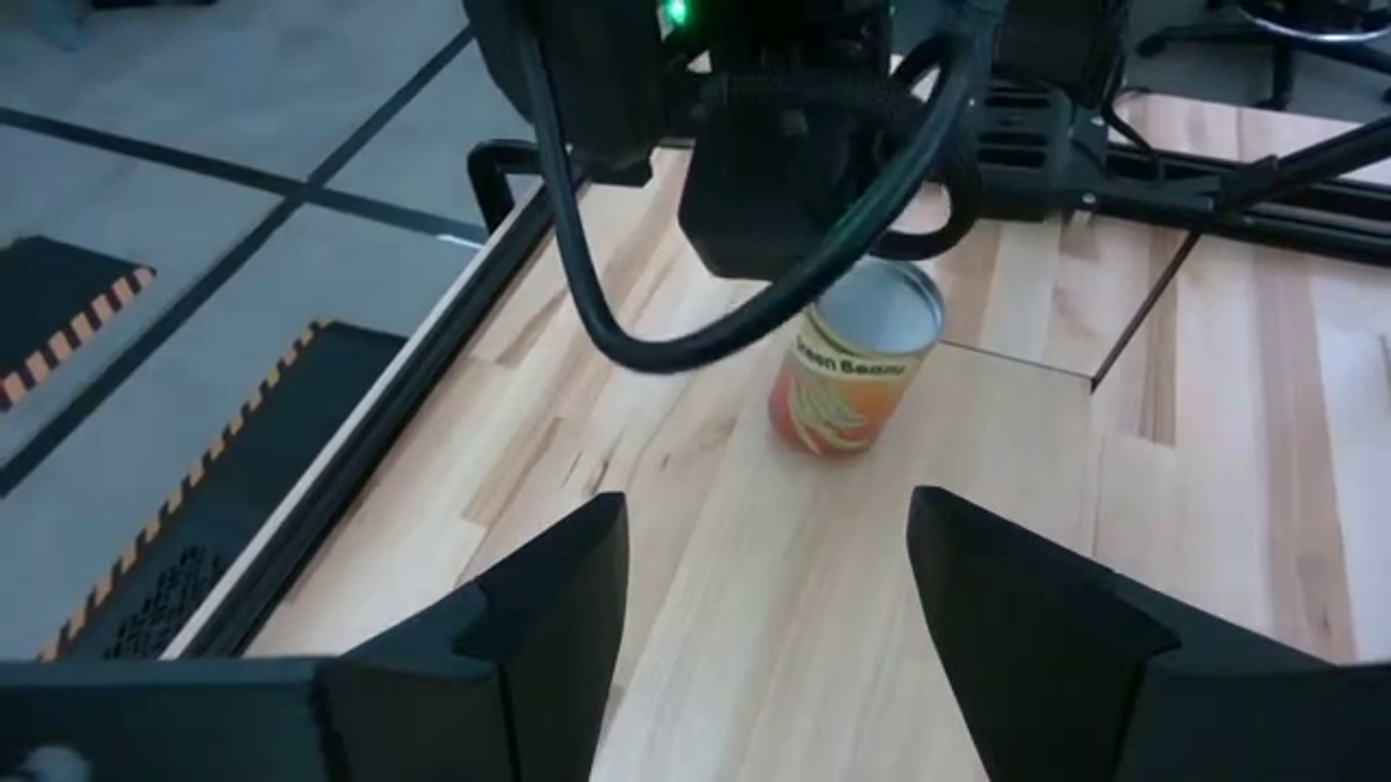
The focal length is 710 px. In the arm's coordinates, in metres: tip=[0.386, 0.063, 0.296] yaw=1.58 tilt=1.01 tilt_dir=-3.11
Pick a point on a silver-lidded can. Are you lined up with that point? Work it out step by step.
Silver-lidded can: pixel (872, 326)
Spot straight below the gripper: below the picture
Error right in the picture ~ 0.066 m
Error up in the picture ~ 0.184 m
Picture right, in the arm's axes = (cos(yaw), sin(yaw)) = (cos(1.58), sin(1.58)) = (-0.009, 1.000)
Picture up, in the arm's axes = (-sin(yaw), cos(yaw)) = (-1.000, -0.009)
Move = error right * picture right + error up * picture up = 0.066 * (-0.009, 1.000) + 0.184 * (-1.000, -0.009) = (-0.185, 0.064) m
New position = tip + move = (0.386, 0.063) + (-0.185, 0.064) = (0.201, 0.127) m
Length of the move = sqrt((-0.185)**2 + 0.064**2) = 0.196 m
Lined up (within 0.02 m)? 0.196 >= 0.02, so no
